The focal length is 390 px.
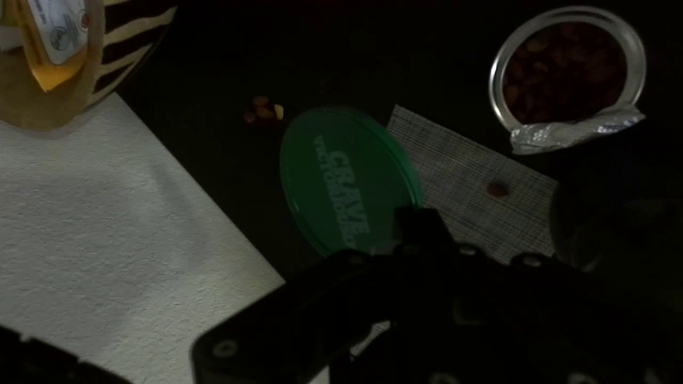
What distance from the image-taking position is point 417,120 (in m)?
0.36

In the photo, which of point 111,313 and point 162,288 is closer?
point 111,313

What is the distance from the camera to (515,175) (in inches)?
13.55

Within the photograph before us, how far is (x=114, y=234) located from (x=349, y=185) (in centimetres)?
36.9

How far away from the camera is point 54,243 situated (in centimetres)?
40.3

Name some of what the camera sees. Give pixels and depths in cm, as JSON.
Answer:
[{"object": "nut can", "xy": [496, 81], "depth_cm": 26.5}]

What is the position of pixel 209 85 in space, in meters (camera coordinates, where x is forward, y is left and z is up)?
(0.451, 0.155, 0.124)

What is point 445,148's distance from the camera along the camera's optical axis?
36.2cm

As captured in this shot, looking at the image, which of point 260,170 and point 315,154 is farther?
point 260,170

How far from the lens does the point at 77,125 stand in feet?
1.56

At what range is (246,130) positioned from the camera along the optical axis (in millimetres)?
455

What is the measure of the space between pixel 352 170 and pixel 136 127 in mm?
447

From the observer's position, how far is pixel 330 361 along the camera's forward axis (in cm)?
11.2

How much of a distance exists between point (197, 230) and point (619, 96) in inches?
17.81

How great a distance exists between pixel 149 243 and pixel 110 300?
0.07 metres

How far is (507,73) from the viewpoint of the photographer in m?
0.26

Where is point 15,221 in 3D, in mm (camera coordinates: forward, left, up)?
(392, 329, -28)

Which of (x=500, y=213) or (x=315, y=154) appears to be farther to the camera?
(x=500, y=213)
